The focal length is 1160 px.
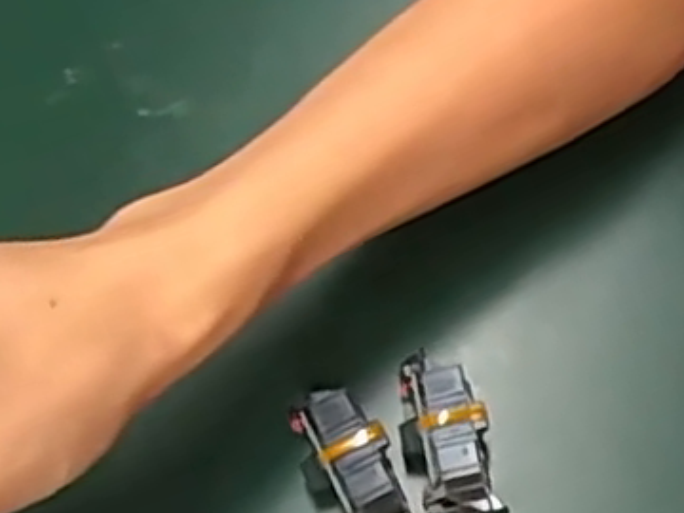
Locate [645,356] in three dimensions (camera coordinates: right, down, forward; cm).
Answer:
(9.7, 3.2, 36.0)

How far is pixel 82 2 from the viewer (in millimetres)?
446

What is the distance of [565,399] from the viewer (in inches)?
14.01

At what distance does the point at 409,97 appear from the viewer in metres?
0.315

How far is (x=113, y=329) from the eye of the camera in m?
0.265

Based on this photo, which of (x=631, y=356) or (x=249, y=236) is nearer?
(x=249, y=236)

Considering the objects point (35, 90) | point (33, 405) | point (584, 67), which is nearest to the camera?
point (33, 405)

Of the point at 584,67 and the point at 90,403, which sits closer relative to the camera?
the point at 90,403

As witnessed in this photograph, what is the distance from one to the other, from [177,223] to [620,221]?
0.554ft

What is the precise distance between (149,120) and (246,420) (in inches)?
4.87

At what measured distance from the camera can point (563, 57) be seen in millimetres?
337

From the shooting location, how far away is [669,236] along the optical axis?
1.253 ft

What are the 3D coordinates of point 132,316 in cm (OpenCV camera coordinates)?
(-4.6, 1.4, 26.8)

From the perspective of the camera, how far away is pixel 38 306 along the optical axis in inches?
10.20

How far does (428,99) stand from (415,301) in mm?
83

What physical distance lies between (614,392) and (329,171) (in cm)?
12.3

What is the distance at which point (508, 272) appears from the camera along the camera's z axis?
0.385 m

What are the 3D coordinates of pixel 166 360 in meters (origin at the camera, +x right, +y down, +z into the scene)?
(-0.040, 0.024, 0.274)

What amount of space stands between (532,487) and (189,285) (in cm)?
12.9

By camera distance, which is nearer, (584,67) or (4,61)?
(584,67)

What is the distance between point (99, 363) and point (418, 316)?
137 mm

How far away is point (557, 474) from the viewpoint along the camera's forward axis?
34.5cm

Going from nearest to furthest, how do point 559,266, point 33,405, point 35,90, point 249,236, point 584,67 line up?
point 33,405, point 249,236, point 584,67, point 559,266, point 35,90
